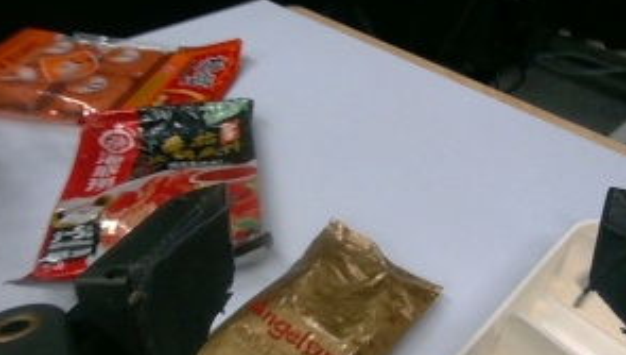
Give the 3D distance separating the point at <355, 258> and the point at <501, 154>.
Straight-line distance, the point at <355, 258> to the point at <501, 154>: 198 mm.
What's the range from the camera to the point at <283, 49>?
Seen from the camera, the point at <283, 49> lies at a depth of 597 mm.
Give me the range from the camera to the point at <327, 60>.
The point at <327, 60> has a depth from the camera of 570 mm.
Taking depth into account, what's the distance between the point at <518, 343> and the point at <283, 49>?
As the crow flies, the point at <518, 343> to the point at <283, 49> is 470 mm.
Need depth of the point at <279, 211> from the camera.
Along the camera's viewing axis, the point at <279, 211> is 372 mm out.
How far away does the point at <501, 154> sit from the point where this was shot?
The distance between the camera and the point at <501, 154> comes out to 414 mm.
Which is nearer in depth, the point at <355, 258> or the point at <455, 92>?
Between the point at <355, 258> and the point at <455, 92>, the lens is nearest to the point at <355, 258>.
